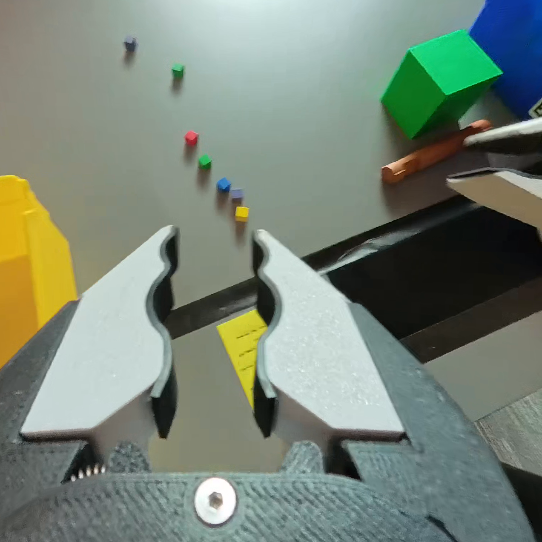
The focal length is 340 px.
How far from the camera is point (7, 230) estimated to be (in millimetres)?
252

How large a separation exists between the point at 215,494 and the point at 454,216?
1.215ft

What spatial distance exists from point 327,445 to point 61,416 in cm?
5.1

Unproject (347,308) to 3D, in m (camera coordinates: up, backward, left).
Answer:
(-0.010, -0.097, -0.019)

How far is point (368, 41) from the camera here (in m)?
0.423

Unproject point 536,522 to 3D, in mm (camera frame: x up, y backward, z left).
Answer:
(-256, -397, -263)

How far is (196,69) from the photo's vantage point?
0.382 m

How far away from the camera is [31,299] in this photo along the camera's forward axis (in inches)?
10.96

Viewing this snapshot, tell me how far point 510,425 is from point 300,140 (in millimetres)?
1087

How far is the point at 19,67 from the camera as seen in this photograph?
0.353 meters

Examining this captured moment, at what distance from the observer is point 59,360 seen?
0.231 ft

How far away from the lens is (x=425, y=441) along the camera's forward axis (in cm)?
6.7

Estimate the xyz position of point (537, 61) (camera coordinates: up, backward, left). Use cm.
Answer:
(19.9, -36.6, -24.7)

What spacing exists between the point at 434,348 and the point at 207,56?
1.270 feet

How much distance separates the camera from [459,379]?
1.033ft

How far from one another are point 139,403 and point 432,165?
37.7 cm

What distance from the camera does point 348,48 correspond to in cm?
41.6
